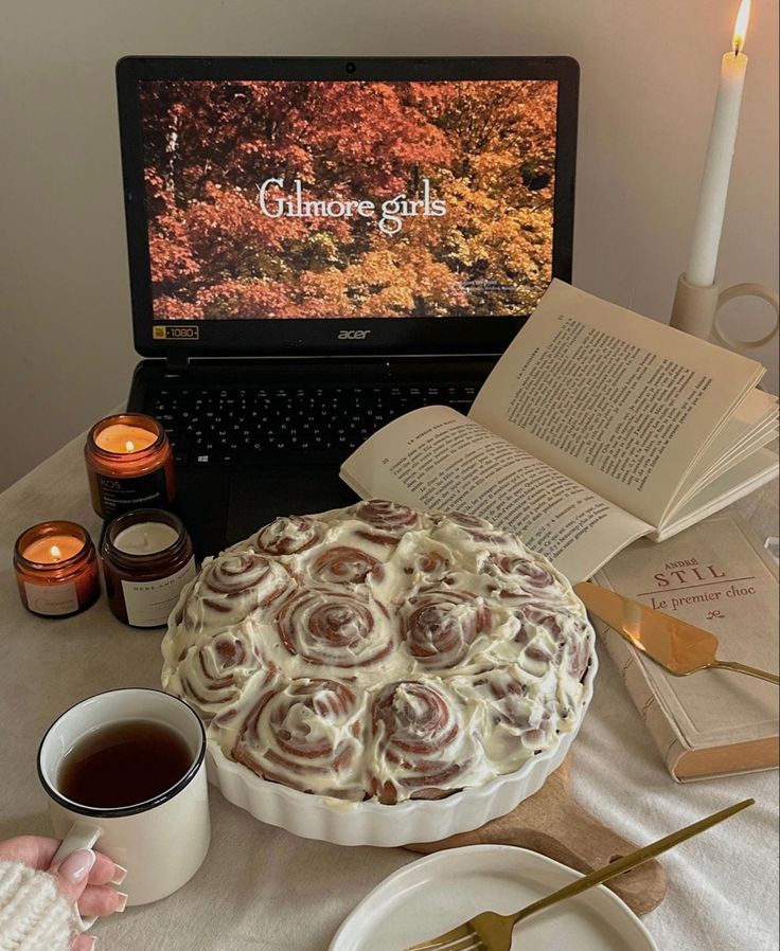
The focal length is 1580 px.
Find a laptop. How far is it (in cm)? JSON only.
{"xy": [329, 255], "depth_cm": 127.6}
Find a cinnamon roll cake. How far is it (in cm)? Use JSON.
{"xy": [382, 653], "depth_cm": 92.7}
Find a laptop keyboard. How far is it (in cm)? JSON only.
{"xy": [282, 420], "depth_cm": 122.3}
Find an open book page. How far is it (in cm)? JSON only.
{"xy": [490, 487], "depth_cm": 112.4}
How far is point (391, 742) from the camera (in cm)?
88.1
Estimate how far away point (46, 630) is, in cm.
106.3
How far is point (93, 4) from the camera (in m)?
1.278
